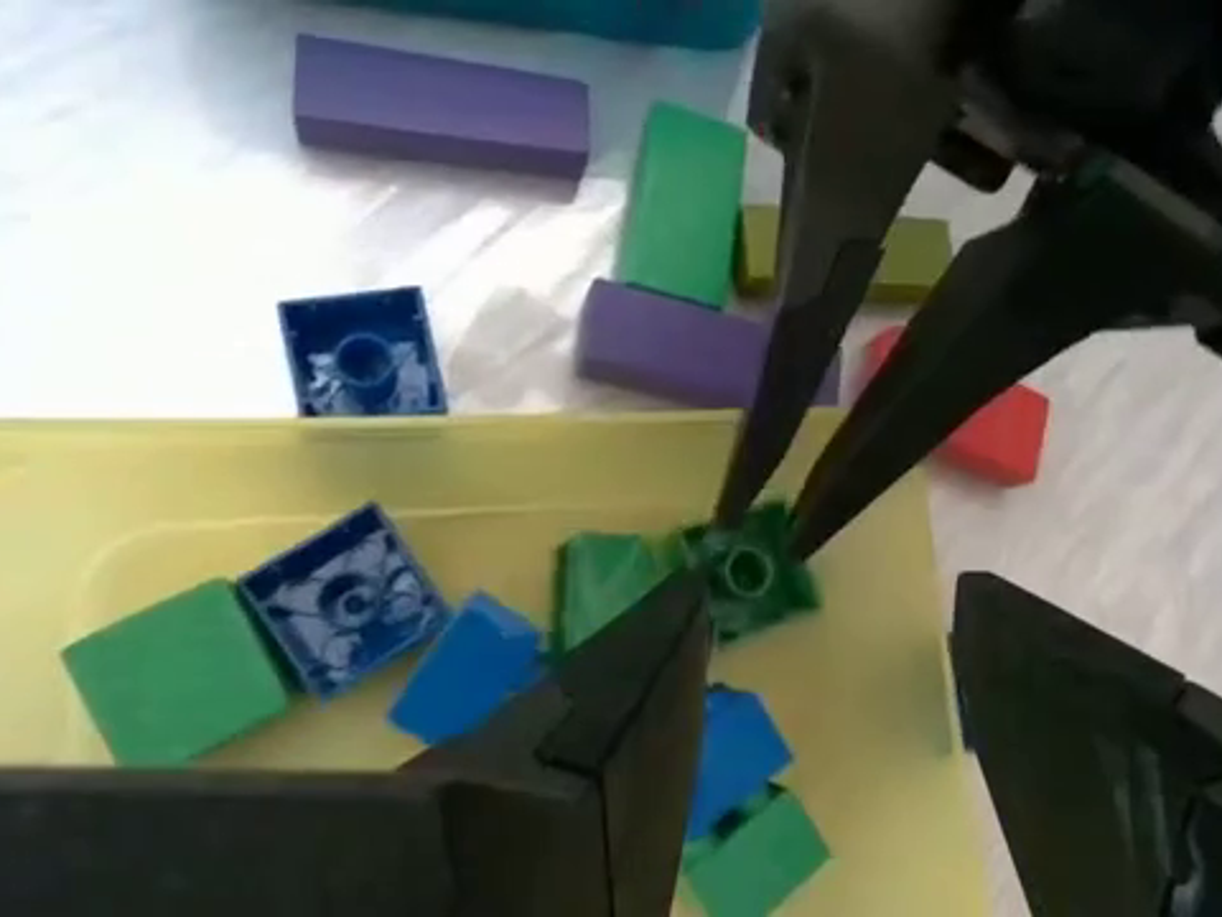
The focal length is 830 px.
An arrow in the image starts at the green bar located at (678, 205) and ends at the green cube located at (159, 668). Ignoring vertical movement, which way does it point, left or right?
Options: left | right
left
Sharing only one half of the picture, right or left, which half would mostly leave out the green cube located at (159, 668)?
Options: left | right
right
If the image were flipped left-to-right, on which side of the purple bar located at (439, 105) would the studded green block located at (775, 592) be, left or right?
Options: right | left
left
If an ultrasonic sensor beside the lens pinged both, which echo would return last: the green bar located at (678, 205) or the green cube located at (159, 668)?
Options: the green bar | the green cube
the green bar
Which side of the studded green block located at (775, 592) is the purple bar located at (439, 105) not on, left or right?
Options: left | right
right
